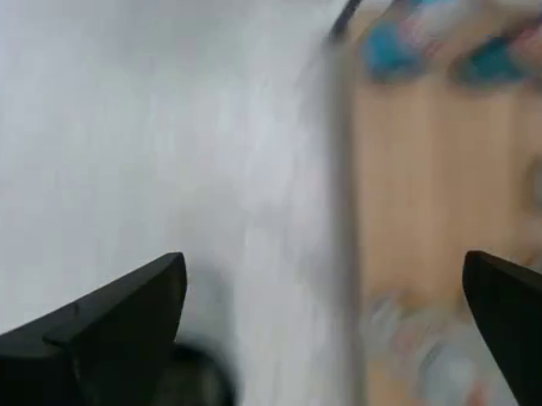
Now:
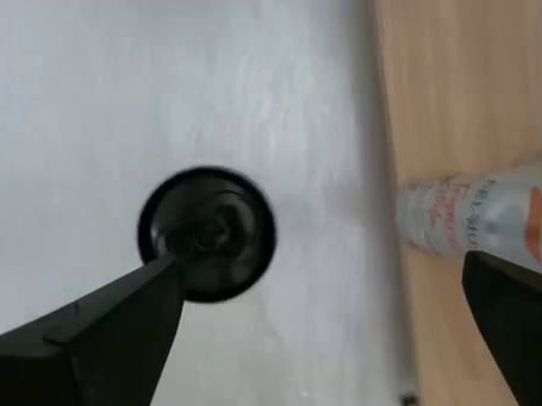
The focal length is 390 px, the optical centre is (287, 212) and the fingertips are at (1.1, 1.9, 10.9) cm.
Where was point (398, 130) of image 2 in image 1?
[368, 242]
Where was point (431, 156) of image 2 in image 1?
[398, 269]
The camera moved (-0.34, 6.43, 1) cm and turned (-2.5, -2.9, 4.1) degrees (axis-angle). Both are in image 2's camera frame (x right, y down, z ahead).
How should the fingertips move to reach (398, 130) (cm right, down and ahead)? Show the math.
In image 1: (368, 242)
Lens distortion: small
Corrected for the turn = (368, 242) rotated by (2.5, 2.9, -4.1) degrees = (390, 219)
Parallax in y = 219 - 130 = 89 px
Pixels from centre = 219 - 212 = 7 px
Depth = (focal length * move down - pixels from centre * move ahead) / parallax = (390 * 6.43 - 7 * 1) / 89 = (2507.7 - 7) / 89 = 2500.7 / 89 = 28.1 cm
Right of the camera = (x - centre x) * depth / focal length = (398 - 287) * 28.1 / 390 = 8.0 cm
Down from the camera = (y - centre y) * depth / focal length = (130 - 212) * 28.1 / 390 = -5.9 cm
Offset = (right, down, depth) - fingertips = (8.0, -5.9, 28.1) - (1.1, 1.9, 10.9) = (6.9, -7.8, 17.2) cm
Between the fingers? no
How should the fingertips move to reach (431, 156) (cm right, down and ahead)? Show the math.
In image 1: (398, 269)
Lens distortion: small
Corrected for the turn = (398, 269) rotated by (2.5, 2.9, -4.1) degrees = (422, 244)
Parallax in y = 244 - 156 = 88 px
Pixels from centre = 244 - 212 = 32 px
Depth = (focal length * move down - pixels from centre * move ahead) / parallax = (390 * 6.43 - 32 * 1) / 88 = (2507.7 - 32) / 88 = 2475.7 / 88 = 28.1 cm
Right of the camera = (x - centre x) * depth / focal length = (431 - 287) * 28.1 / 390 = 10.4 cm
Down from the camera = (y - centre y) * depth / focal length = (156 - 212) * 28.1 / 390 = -4.0 cm
Offset = (right, down, depth) - fingertips = (10.4, -4.0, 28.1) - (1.1, 1.9, 10.9) = (9.3, -5.9, 17.2) cm
Between the fingers? no
